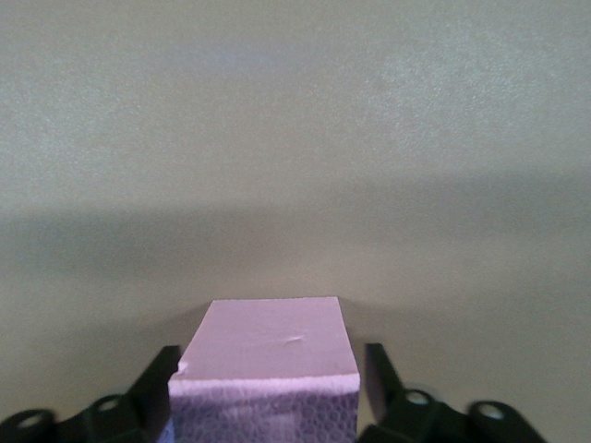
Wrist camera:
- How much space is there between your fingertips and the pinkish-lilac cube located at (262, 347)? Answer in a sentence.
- The pinkish-lilac cube located at (262, 347) sits 4.0 centimetres from the gripper's fingertips.
